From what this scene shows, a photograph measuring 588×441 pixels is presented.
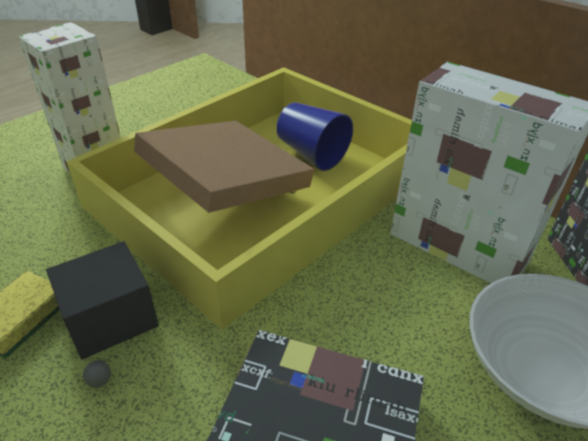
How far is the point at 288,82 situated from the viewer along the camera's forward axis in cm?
86.6

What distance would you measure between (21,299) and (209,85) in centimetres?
58.3

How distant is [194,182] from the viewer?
561 mm

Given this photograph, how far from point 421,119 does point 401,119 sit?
0.640 ft

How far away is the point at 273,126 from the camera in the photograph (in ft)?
2.840

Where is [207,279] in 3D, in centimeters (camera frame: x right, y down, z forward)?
(-8.7, 5.9, 50.7)

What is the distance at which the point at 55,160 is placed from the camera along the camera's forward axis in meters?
0.785

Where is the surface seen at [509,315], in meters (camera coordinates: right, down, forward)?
(0.226, 0.100, 0.543)

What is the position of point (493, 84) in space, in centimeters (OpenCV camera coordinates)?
(20.0, -13.6, 52.3)

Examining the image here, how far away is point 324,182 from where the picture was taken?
0.745 m

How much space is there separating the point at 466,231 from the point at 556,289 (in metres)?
0.109

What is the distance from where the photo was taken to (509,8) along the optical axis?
2.419 feet

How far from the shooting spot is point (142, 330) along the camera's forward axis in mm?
532

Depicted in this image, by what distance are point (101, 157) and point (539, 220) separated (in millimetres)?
532

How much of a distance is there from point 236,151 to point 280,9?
539 mm

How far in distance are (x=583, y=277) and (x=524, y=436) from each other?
0.224 m

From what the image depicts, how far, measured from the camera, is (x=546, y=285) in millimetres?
543

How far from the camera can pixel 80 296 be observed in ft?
1.600
